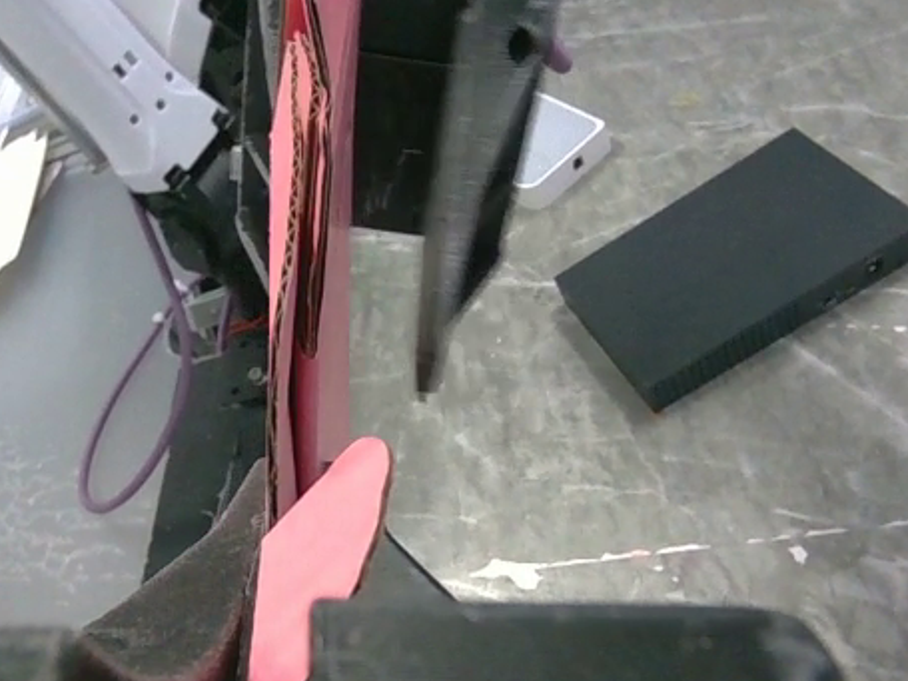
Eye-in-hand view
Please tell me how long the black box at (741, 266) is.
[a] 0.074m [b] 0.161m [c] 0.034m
[b] 0.161m
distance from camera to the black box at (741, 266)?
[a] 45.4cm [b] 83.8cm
[a] 45.4cm
